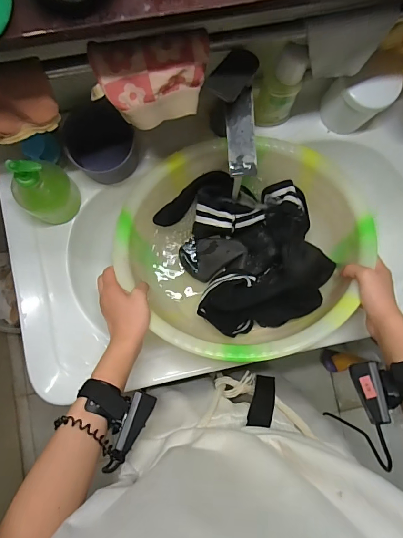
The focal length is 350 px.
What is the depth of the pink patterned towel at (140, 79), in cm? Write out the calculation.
Endpoints: (87, 57), (208, 57)
Real span ~ 13.7 cm
Span in the image = 208 - 87 = 121 px
Depth = focal length * real span / span in the image = 350 * 13.7 / 121 = 39.6 cm
